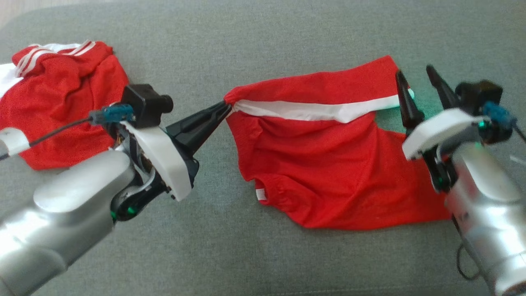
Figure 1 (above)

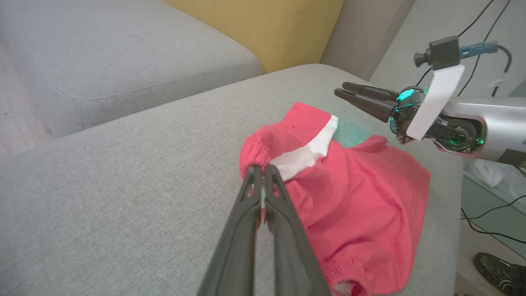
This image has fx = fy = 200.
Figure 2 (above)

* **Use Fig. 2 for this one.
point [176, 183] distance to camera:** 23 cm
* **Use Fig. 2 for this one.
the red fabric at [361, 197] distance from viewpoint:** 24 cm
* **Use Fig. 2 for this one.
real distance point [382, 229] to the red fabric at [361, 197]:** 4 cm
